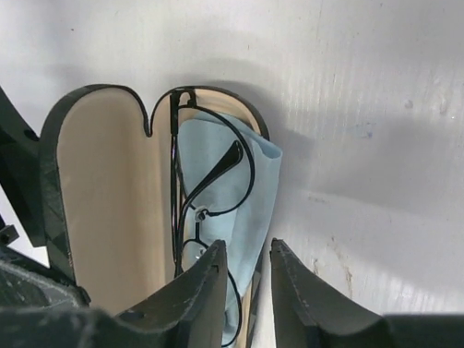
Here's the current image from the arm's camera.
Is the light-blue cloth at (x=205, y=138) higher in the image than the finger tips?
Yes.
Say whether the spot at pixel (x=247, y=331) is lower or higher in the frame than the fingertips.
In the frame, the spot at pixel (x=247, y=331) appears lower than the fingertips.
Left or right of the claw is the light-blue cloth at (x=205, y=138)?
The lateral correction needed for the light-blue cloth is to the left.
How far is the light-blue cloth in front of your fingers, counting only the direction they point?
The along-axis distance from the fingertips to the light-blue cloth works out to 47mm.
